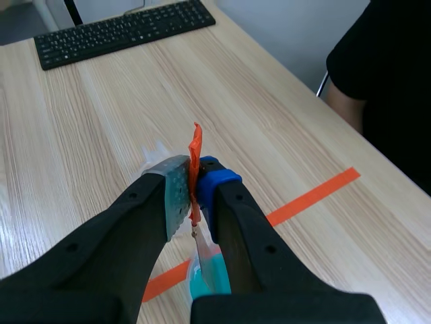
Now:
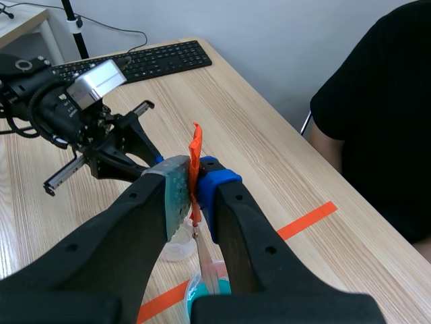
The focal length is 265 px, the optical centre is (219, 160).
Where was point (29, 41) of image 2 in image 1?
[22, 12]
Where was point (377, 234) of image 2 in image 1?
[407, 202]
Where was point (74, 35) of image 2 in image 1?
[65, 1]
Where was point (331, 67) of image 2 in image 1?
[350, 20]
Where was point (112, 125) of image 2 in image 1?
moved
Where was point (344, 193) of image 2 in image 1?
[368, 158]
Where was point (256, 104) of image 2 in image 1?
[266, 64]
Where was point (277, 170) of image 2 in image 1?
[291, 135]
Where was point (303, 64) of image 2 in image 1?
[318, 19]
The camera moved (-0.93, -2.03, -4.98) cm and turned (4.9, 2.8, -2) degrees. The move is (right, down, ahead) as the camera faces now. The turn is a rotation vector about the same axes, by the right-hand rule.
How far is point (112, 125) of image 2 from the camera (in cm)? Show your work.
In image 1: it moved, so can't triangulate
Estimated depth ≈ 33.2 cm
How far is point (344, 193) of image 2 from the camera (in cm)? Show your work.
In image 1: (368, 158)
Lens distortion: small
Without the rotation = (368, 158) rotated by (-4.9, -2.8, 2) degrees = (352, 185)
Parallax in x = 352 − 344 = 8 px, too small to triangulate
Estimated depth ≈ 51.3 cm
